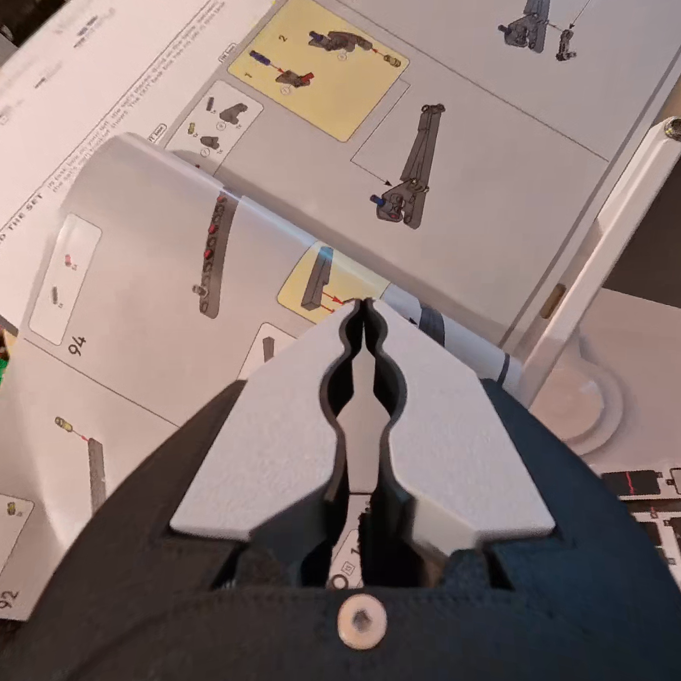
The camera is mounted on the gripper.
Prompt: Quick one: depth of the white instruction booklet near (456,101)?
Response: Approx. 0.19 meters

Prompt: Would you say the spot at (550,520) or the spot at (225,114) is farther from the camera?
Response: The spot at (225,114)

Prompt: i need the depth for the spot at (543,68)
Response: Approx. 0.20 meters

